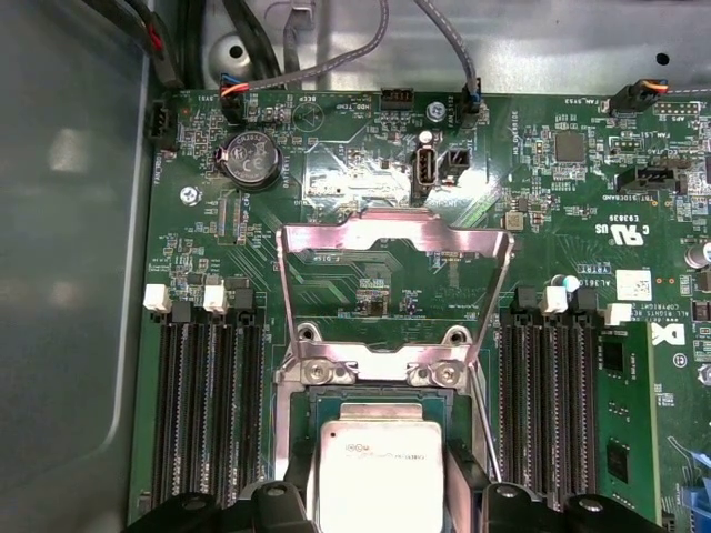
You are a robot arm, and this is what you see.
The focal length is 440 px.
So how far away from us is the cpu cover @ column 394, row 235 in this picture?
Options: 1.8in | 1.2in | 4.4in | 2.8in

4.4in

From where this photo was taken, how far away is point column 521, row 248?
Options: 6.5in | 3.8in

6.5in

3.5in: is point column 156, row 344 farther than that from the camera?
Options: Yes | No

Yes

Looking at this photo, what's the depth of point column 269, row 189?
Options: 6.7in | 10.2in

6.7in

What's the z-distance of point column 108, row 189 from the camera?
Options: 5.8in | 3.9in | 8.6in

5.8in

